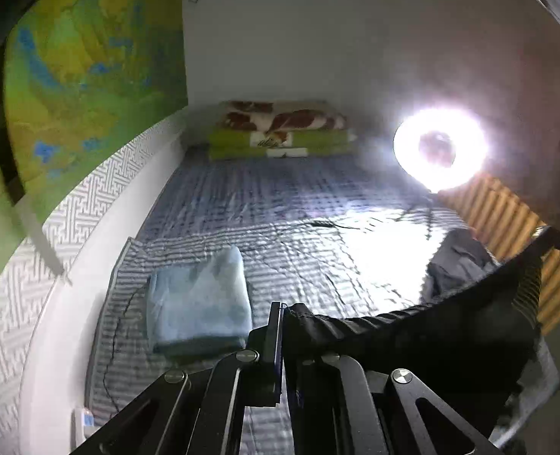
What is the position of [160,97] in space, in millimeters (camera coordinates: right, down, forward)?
(-626, -692, 981)

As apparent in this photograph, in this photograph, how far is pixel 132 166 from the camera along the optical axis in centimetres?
77.7

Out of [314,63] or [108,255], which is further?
[314,63]

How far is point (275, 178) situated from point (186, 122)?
887 mm

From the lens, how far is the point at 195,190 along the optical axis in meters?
1.106

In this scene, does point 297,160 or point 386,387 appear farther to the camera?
point 297,160

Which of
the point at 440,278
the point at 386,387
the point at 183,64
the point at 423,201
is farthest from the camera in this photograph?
the point at 183,64

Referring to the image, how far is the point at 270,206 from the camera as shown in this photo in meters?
0.948

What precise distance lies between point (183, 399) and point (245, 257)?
0.673 metres

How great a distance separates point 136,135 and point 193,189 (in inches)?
16.46

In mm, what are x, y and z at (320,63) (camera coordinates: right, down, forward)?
(284, -1221, 1415)

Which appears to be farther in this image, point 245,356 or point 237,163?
point 237,163

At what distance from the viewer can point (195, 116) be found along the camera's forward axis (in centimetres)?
154.9

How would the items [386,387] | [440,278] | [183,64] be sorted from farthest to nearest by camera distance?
[183,64]
[440,278]
[386,387]

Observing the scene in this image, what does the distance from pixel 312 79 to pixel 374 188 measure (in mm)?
1041

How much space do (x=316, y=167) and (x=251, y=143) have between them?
0.409 metres

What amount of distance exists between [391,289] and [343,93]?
5.175 ft

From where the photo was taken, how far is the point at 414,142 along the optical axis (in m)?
0.659

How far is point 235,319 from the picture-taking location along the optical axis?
473 millimetres

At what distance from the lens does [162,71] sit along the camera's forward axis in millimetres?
947

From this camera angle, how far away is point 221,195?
3.443 feet

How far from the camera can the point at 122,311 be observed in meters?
0.545

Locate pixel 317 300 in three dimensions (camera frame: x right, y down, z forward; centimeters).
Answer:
(9.6, 18.8, 58.4)
